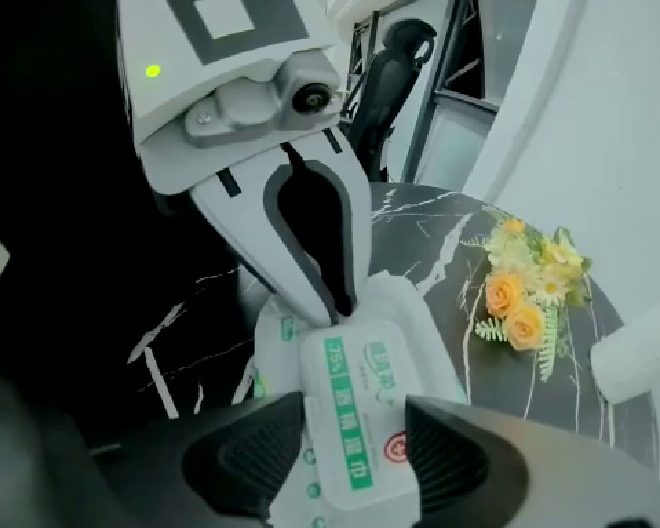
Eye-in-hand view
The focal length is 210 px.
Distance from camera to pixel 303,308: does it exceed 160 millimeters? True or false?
false

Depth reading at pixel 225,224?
89 millimeters

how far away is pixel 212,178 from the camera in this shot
85 millimeters

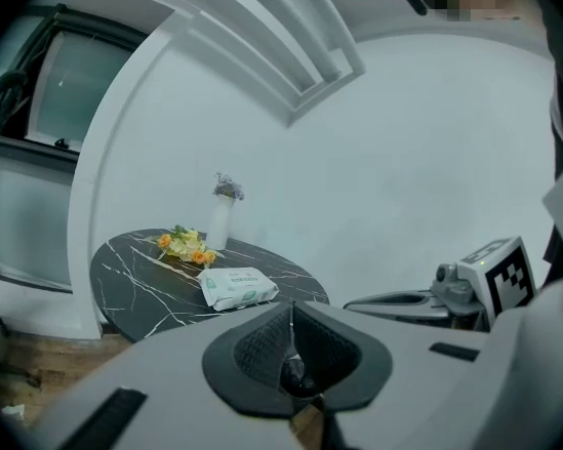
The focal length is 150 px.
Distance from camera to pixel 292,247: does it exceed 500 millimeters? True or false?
true

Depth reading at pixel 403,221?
507 millimeters

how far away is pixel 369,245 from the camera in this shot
586 millimeters

